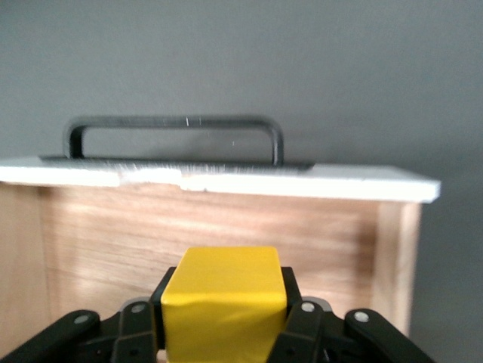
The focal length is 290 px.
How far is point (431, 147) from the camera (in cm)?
30.3
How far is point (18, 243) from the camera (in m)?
0.26
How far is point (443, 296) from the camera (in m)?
0.34
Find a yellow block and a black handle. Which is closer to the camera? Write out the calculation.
Yellow block: at (223, 299), depth ≈ 10.8 cm
Black handle: at (76, 128), depth ≈ 31.6 cm
Comparison: 10.8 < 31.6
Closer: yellow block
